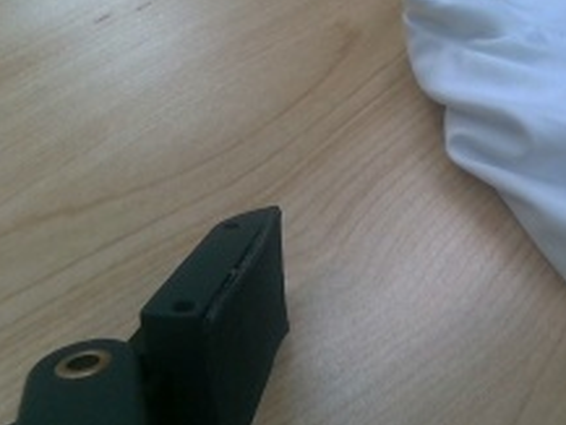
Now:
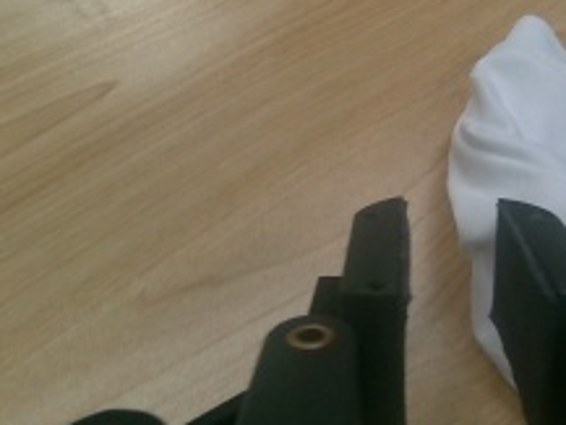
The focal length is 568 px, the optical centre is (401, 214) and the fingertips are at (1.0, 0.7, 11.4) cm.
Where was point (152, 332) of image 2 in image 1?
[0, 262]
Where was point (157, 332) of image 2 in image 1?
[5, 262]
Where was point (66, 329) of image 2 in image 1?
out of view
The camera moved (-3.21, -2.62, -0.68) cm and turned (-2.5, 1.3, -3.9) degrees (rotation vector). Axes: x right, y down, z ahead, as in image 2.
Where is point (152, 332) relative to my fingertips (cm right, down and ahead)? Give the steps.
Same point in image 1: (0, 262)
Lens distortion: small
Corrected for the turn = (0, 262) rotated by (2.5, -1.3, 3.9) degrees = (-20, 210)
Shift in x = -20 − 152 = -172 px
Pixels from centre = -20 − 401 = -421 px
Depth = (focal length × move right − pixels from centre × move ahead) / shift = (568 × (-3.21) − (-421) × (-0.68)) / (-172) = (-1823.28 − 286.28) / (-172) = -2109.56 / (-172) = 12.3 cm
Right of the camera = (x − centre x) × depth / focal length = (152 − 401) × 12.3 / 568 = -5.4 cm
Down from the camera = (y − centre y) × depth / focal length = (332 − 214) × 12.3 / 568 = 2.6 cm
Offset = (right, down, depth) − fingertips = (-5.4, 2.6, 12.3) − (1.0, 0.7, 11.4) = (-6.4, 1.9, 0.9) cm
Between the fingers? no
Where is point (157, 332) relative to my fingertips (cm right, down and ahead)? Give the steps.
Same point in image 1: (5, 262)
Lens distortion: small
Corrected for the turn = (5, 262) rotated by (2.5, -1.3, 3.9) degrees = (-15, 210)
Shift in x = -15 − 157 = -172 px
Pixels from centre = -15 − 401 = -416 px
Depth = (focal length × move right − pixels from centre × move ahead) / shift = (568 × (-3.21) − (-416) × (-0.68)) / (-172) = (-1823.28 − 282.88) / (-172) = -2106.16 / (-172) = 12.2 cm
Right of the camera = (x − centre x) × depth / focal length = (157 − 401) × 12.2 / 568 = -5.2 cm
Down from the camera = (y − centre y) × depth / focal length = (332 − 214) × 12.2 / 568 = 2.5 cm
Offset = (right, down, depth) − fingertips = (-5.2, 2.5, 12.2) − (1.0, 0.7, 11.4) = (-6.2, 1.8, 0.8) cm
Between the fingers? no
